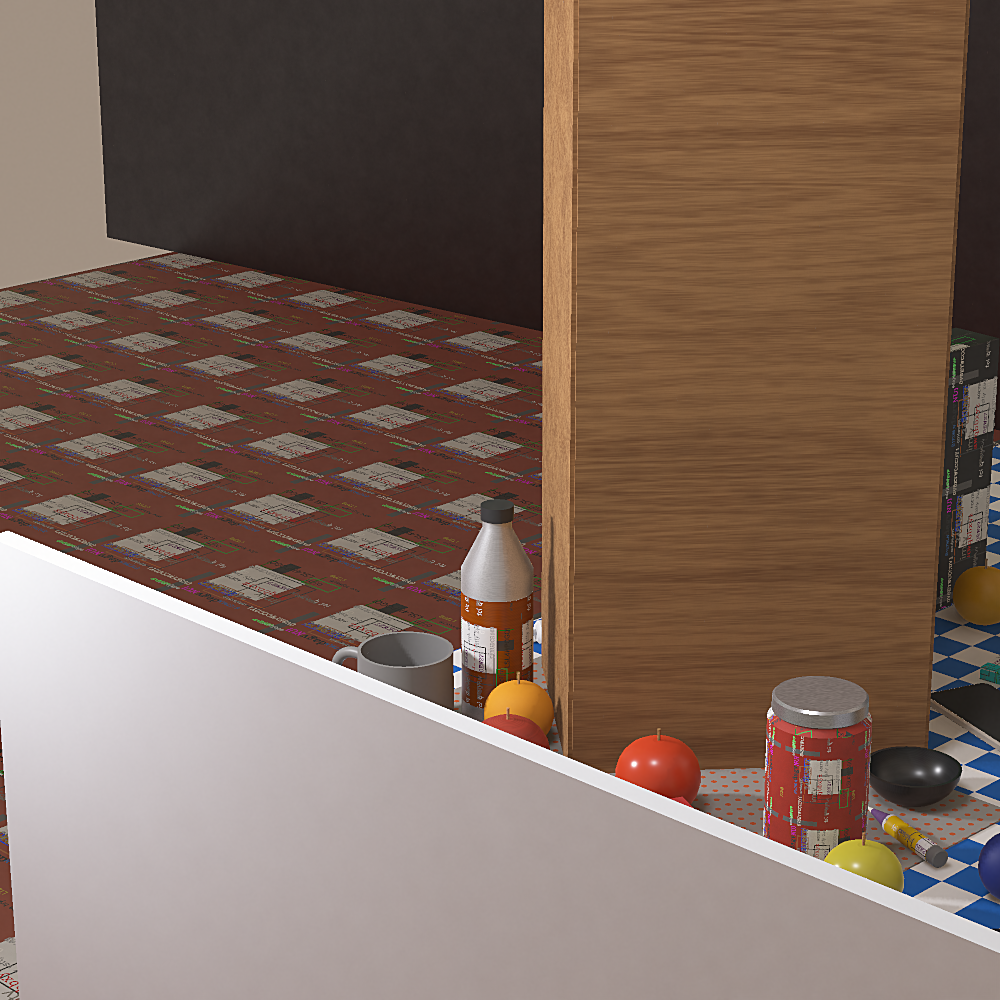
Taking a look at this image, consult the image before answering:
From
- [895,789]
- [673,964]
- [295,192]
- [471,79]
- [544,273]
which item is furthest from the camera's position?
[295,192]

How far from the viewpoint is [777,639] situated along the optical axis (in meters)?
2.250

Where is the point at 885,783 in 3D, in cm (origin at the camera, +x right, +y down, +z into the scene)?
(32.1, 23.6, 219.3)

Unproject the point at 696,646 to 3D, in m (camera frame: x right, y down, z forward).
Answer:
(0.168, 0.125, 2.247)

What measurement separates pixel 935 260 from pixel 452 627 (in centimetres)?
270.2

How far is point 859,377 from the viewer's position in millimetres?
2179

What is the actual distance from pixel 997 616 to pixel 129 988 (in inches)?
37.36

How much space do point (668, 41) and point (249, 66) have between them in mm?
5172

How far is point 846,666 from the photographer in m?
2.264

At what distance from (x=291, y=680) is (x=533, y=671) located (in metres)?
0.633

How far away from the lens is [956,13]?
208.7cm

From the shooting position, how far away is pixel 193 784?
2006 millimetres

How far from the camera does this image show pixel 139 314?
685.3 cm

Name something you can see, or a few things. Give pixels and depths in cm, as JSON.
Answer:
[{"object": "marker", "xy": [911, 838], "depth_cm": 213.0}, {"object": "bowl", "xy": [913, 775], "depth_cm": 225.4}]

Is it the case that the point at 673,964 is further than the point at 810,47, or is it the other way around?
the point at 810,47

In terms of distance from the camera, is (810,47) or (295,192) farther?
(295,192)

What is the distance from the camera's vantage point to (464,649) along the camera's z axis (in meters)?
2.372

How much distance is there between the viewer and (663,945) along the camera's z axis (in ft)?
5.493
